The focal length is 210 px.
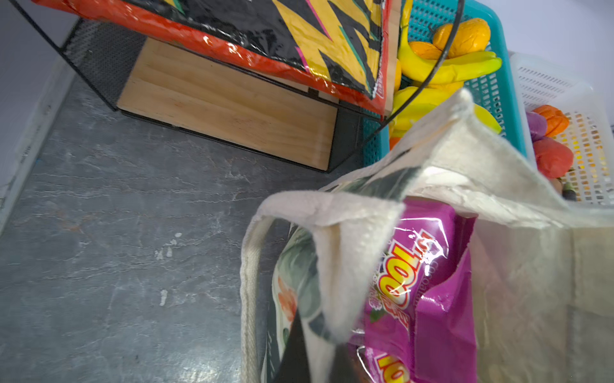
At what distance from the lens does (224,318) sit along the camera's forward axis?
0.893ft

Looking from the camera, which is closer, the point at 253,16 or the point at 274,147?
the point at 253,16

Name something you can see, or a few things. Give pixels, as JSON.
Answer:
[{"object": "purple snack packet", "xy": [441, 298]}]

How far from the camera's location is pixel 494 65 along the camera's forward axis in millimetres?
341

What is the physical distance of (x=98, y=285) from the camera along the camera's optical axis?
24.3 cm

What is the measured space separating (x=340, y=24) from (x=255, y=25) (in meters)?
0.060

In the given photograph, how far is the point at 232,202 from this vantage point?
30.2cm

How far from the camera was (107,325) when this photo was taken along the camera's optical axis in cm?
23.9

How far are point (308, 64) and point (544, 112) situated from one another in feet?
2.001

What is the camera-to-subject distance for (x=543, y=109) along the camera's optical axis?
47.4cm

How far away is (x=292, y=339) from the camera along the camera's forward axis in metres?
0.069

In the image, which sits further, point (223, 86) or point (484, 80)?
point (484, 80)

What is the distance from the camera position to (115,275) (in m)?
0.249

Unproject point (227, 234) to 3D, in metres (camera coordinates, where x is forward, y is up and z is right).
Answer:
(0.292, -0.057, -0.112)

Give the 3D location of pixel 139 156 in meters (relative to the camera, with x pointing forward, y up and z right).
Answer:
(0.280, 0.040, -0.222)

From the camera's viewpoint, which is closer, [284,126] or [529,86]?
[284,126]

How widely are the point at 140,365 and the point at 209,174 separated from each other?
0.716ft

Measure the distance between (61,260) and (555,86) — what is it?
0.863m
